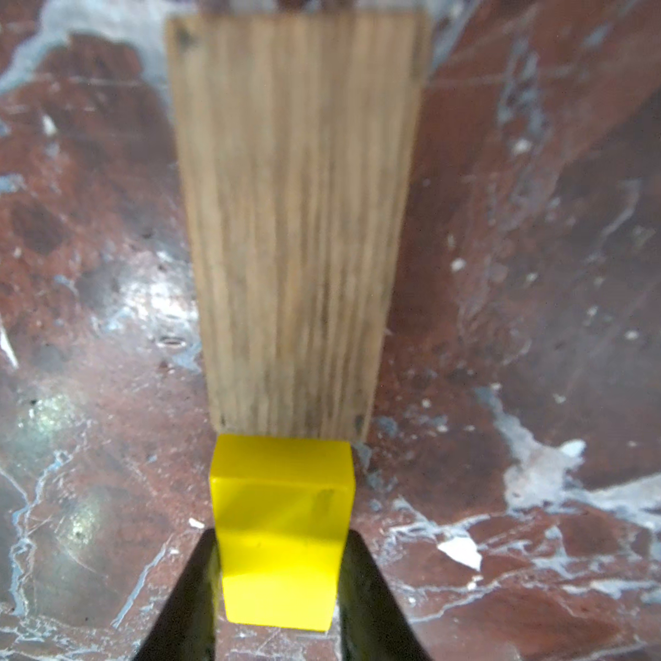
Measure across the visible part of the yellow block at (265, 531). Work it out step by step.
Physical span ≈ 3.0 cm
Opposite edges: (215, 528), (346, 537)
Span in the image = √((346 − 215)² + (537 − 528)²) = 131 px
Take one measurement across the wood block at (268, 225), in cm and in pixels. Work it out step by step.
Physical span ≈ 2.9 cm
Opposite edges: (188, 226), (401, 225)
Span in the image = √((401 − 188)² + (226 − 225)²) = 213 px
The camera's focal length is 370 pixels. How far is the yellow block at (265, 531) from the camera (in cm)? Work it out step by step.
Depth = focal length × physical span ÷ span in the image = 370 × 3.0 ÷ 131 = 8.5 cm
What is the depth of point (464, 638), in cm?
13.3
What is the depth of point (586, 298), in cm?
6.8
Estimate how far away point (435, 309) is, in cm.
7.1
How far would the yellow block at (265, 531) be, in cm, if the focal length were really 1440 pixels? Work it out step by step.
Depth = focal length × physical span ÷ span in the image = 1440 × 3.0 ÷ 131 = 33.0 cm
